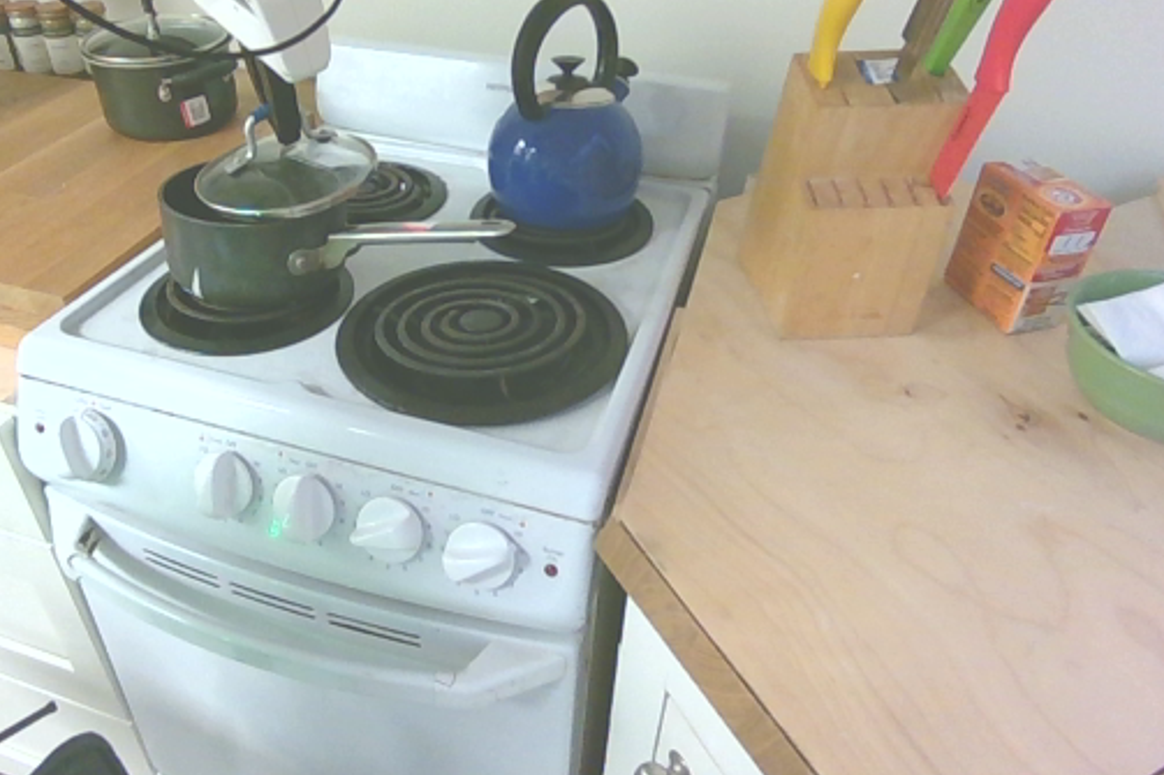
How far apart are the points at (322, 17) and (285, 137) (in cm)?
15.6
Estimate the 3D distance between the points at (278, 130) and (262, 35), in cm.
11.8
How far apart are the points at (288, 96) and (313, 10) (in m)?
0.125
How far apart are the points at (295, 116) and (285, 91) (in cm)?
2.7
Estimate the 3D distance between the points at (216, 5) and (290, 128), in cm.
10.9
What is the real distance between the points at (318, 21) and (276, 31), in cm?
3.0
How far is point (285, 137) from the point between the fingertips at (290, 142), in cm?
1.5
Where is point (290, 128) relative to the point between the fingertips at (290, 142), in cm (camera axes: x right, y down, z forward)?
0.4, -0.8, -1.8
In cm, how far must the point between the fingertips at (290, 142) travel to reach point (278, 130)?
2.4
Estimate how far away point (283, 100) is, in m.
0.720
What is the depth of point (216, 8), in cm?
69.5
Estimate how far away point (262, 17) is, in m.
0.592
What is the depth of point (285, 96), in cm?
71.8
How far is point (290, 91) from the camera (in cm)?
71.8
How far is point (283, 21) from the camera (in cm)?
59.7
